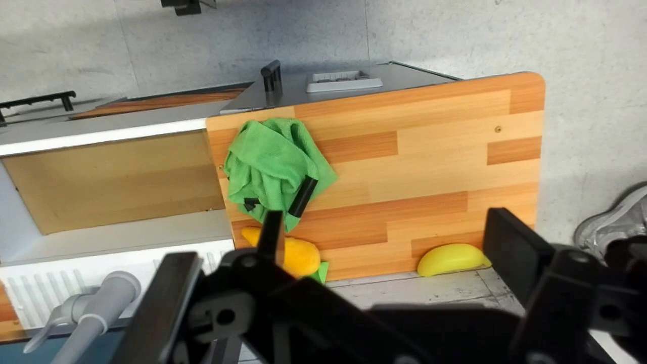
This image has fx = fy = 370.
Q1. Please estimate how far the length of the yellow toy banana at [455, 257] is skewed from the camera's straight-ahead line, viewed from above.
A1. About 77°.

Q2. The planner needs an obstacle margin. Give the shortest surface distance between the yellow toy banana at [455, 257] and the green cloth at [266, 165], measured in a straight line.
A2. About 15.9cm.

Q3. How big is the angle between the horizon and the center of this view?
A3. About 69°.

